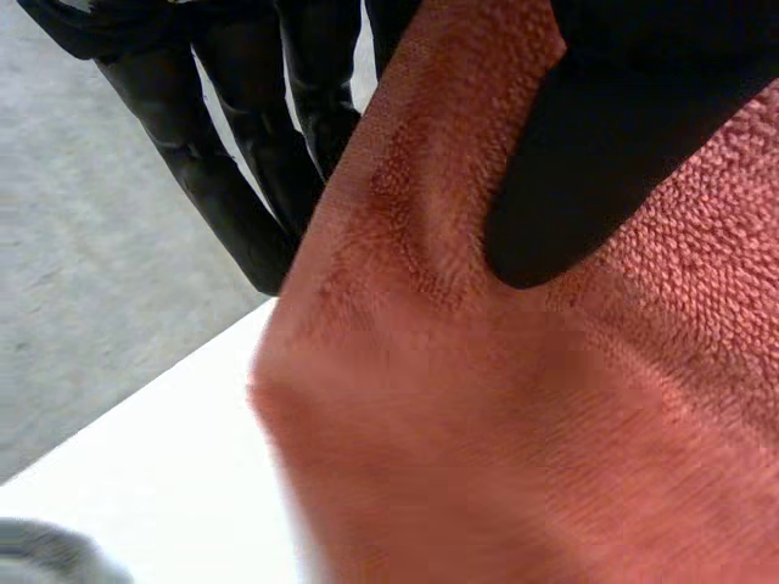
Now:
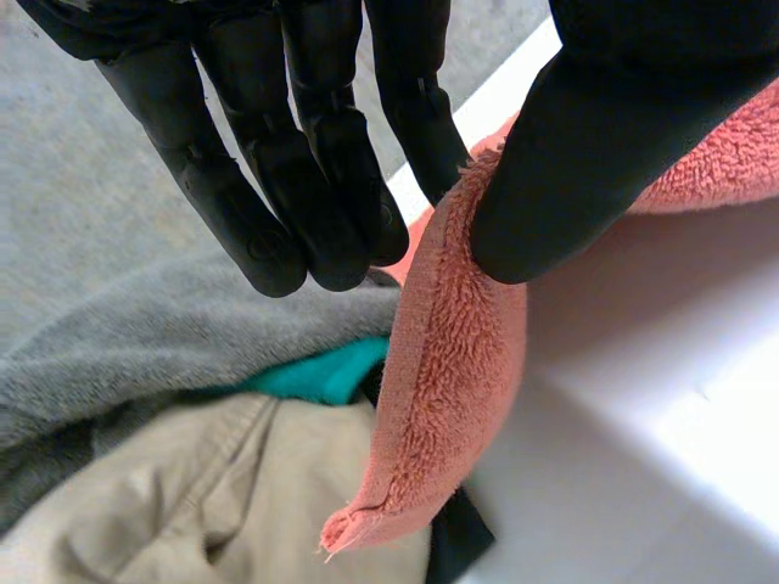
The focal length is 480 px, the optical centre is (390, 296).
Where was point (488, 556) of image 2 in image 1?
out of view
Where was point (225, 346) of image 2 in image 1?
out of view
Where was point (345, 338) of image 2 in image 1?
out of view
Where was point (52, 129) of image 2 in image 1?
out of view
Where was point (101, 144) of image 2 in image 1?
out of view
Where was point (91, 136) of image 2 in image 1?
out of view
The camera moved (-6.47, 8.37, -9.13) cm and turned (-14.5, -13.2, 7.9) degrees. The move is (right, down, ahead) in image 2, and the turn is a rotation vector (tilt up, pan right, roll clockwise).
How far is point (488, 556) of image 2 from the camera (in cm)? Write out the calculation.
Same point in image 1: out of view, so can't triangulate
Depth by eye ≈ 20.1 cm
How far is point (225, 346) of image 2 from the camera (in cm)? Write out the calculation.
Same point in image 1: out of view, so can't triangulate
Depth by eye ≈ 26.0 cm
